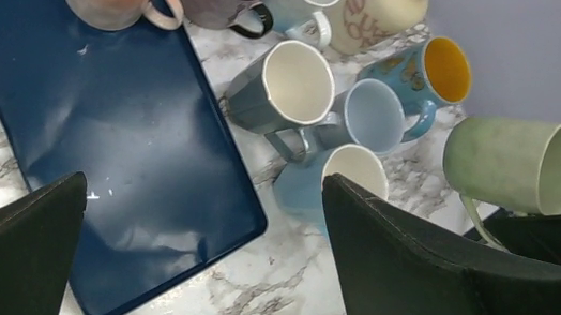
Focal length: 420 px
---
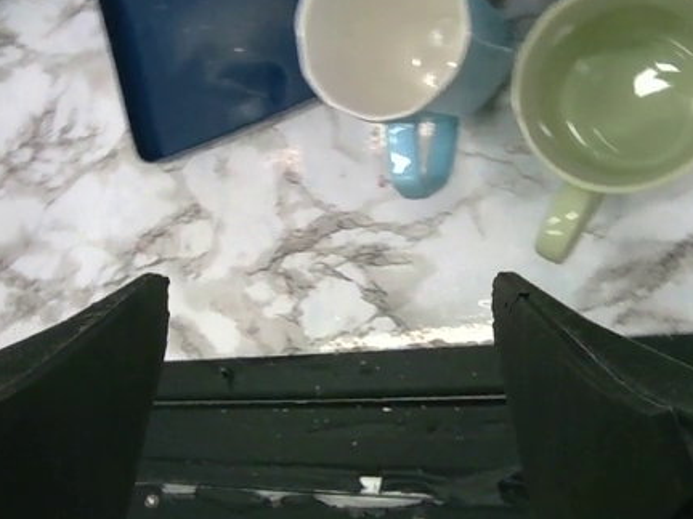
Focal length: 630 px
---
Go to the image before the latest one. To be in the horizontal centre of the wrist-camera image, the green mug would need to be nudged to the left.
